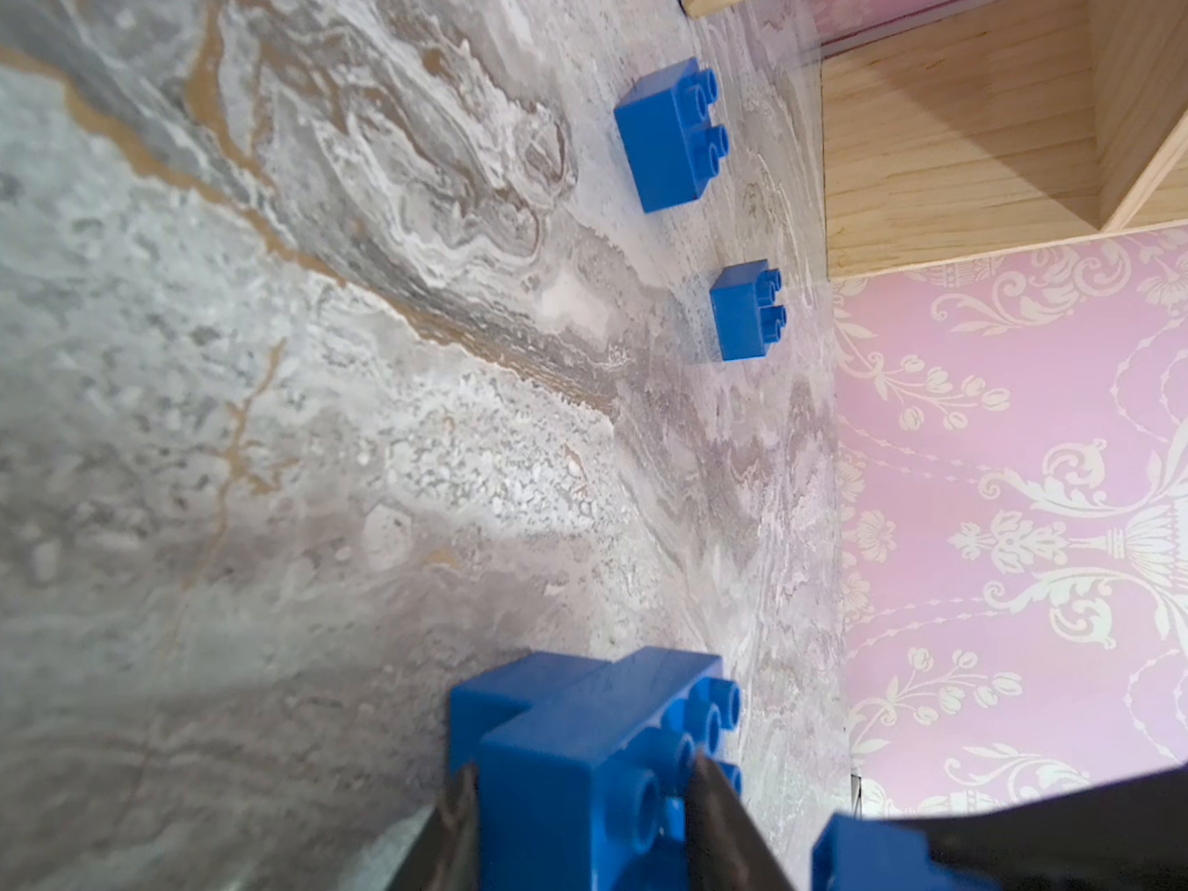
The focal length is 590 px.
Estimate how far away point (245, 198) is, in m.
0.081
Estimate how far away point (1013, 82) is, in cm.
49.3
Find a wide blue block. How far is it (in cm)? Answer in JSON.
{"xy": [749, 317], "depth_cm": 25.4}
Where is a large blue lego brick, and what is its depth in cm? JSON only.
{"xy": [673, 141], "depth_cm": 18.0}
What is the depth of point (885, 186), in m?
0.543
